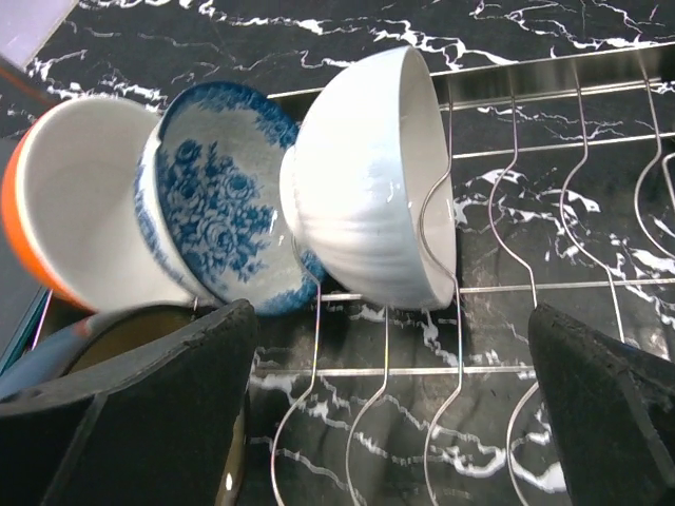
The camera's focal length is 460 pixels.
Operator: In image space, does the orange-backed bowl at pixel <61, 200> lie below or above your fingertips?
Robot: above
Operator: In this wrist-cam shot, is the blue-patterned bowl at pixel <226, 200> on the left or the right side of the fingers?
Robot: left
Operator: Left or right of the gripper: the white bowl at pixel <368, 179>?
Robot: left
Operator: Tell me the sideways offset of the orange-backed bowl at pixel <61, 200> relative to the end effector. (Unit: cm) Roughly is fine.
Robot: left: 16 centimeters
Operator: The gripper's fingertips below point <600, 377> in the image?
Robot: no
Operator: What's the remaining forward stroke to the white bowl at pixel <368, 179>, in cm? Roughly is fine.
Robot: 5 centimeters
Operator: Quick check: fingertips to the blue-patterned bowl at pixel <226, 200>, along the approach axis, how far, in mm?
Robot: 113 millimeters
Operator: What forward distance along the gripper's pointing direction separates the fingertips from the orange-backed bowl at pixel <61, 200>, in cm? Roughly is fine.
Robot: 8 centimeters
